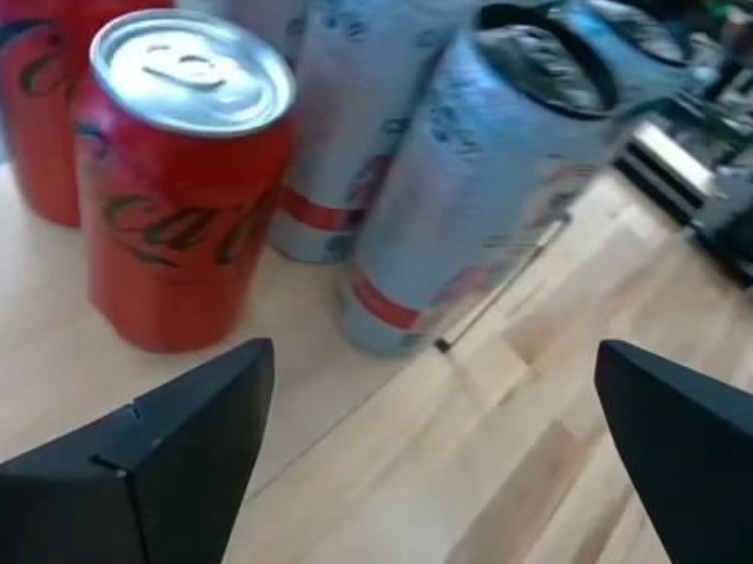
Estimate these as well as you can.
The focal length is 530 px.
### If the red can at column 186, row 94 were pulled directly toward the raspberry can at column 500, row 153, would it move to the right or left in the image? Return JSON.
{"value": "right"}

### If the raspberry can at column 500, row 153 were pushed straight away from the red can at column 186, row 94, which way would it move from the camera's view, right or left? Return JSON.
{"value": "right"}

